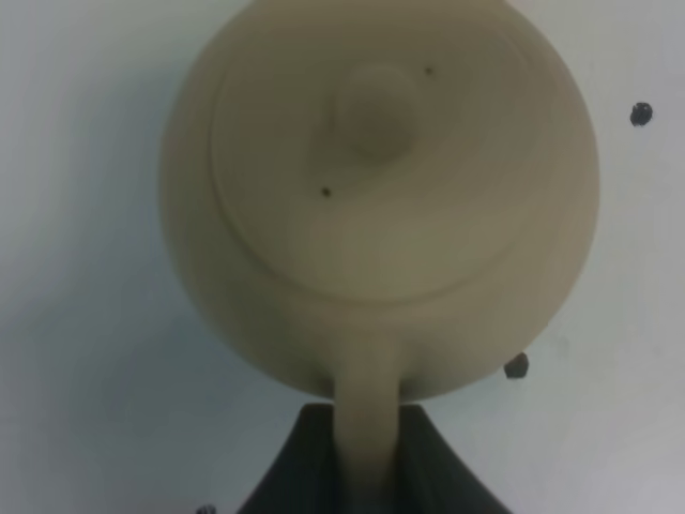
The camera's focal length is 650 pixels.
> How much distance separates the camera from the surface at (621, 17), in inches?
The camera is 8.5 in from the surface at (621, 17).
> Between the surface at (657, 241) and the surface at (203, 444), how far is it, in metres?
Close to 0.160 m.
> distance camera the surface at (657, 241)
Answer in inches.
Roughly 8.0 in from the viewpoint.
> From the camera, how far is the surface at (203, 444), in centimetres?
The surface at (203, 444) sits about 22.0 cm away.
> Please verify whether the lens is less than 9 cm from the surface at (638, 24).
No.
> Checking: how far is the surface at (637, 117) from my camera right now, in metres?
Maybe 0.210 m.
